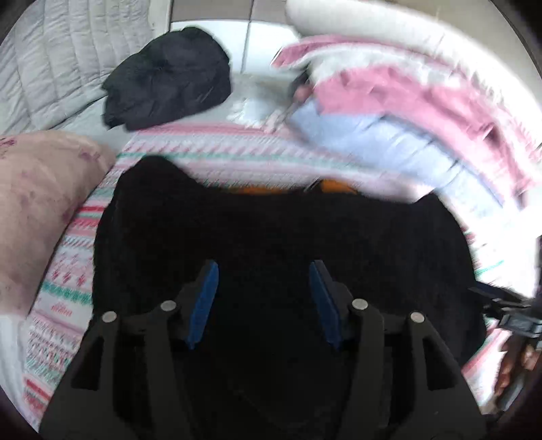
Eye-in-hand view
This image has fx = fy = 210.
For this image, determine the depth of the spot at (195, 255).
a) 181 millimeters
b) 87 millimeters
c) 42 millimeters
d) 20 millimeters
a
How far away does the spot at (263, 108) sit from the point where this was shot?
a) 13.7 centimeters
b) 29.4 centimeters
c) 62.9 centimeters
c
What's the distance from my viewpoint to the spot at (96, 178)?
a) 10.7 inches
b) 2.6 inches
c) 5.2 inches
a
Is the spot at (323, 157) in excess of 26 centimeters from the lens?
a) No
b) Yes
b
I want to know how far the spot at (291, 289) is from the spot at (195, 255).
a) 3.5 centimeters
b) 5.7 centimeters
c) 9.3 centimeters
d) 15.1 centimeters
c
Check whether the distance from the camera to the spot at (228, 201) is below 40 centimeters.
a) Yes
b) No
a
